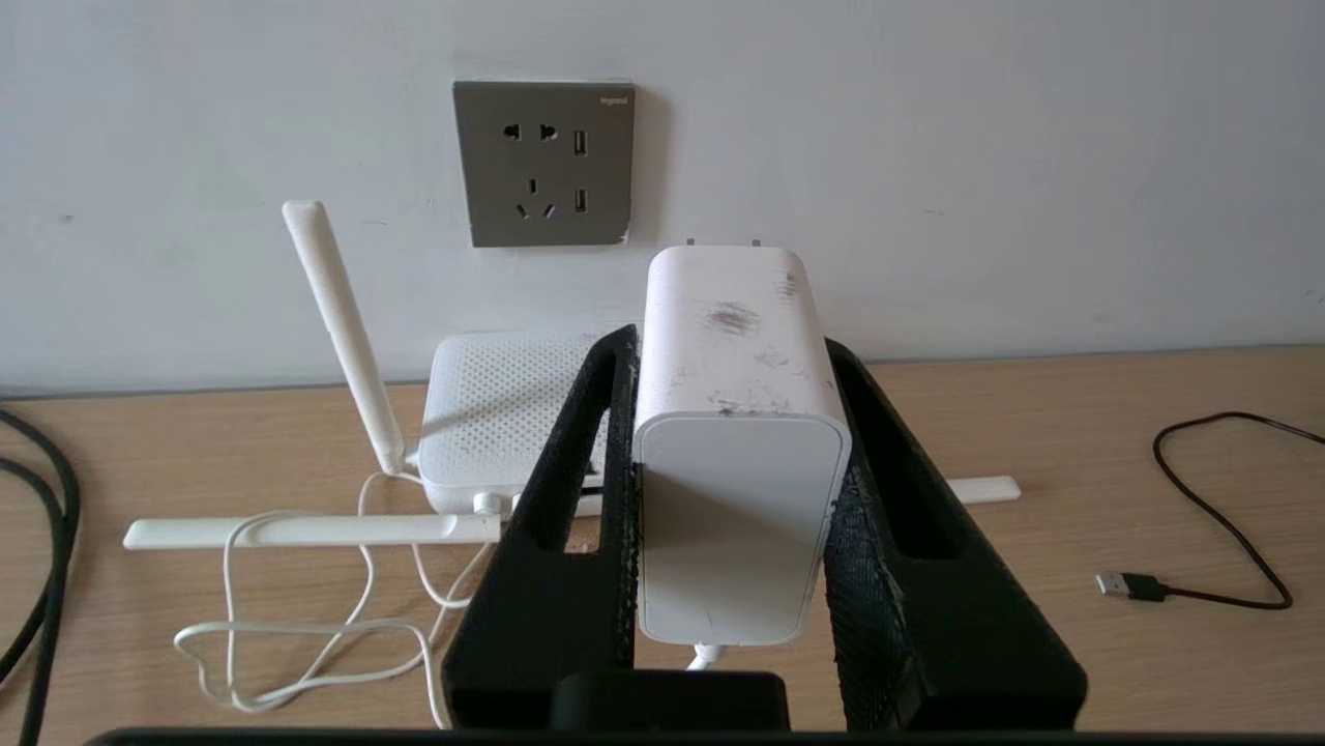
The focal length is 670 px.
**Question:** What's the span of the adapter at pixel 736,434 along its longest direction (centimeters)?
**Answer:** 7.3

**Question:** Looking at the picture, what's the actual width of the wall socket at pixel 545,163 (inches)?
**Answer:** 3.3

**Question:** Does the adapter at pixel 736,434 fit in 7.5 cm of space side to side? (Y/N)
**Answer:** Y.

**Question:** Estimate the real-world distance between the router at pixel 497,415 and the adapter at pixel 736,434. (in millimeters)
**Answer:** 290

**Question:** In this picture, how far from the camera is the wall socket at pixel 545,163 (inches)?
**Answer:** 13.2

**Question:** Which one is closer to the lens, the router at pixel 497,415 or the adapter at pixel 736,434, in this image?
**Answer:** adapter

